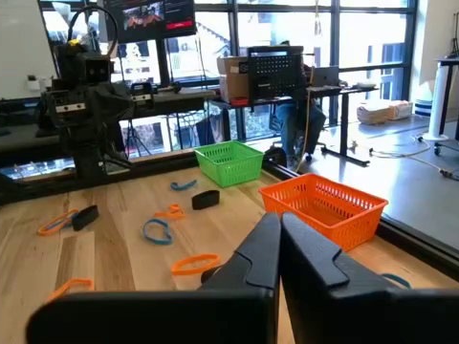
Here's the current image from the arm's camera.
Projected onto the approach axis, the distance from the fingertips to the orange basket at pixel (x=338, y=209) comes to 32.2 centimeters.
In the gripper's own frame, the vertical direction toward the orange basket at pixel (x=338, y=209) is down.
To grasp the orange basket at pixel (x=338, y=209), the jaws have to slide right.
